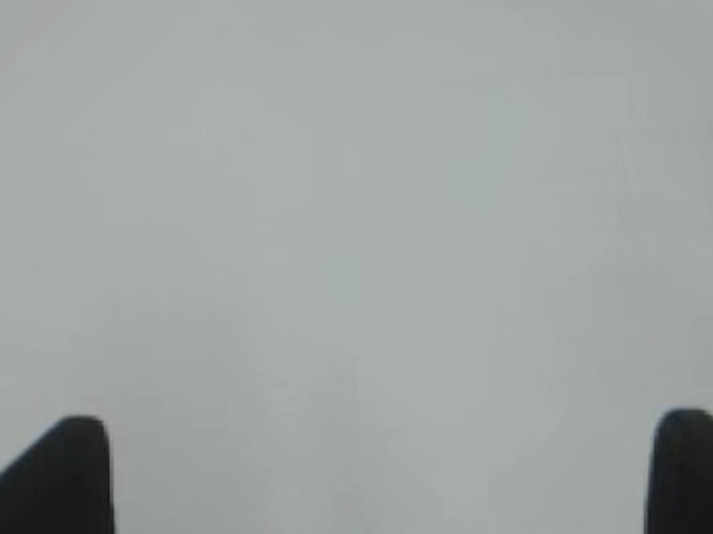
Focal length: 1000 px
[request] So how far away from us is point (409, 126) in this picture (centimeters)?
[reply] 57.3 centimetres.
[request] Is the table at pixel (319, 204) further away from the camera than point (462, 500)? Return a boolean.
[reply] True
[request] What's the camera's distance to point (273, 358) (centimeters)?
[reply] 46.4 centimetres.
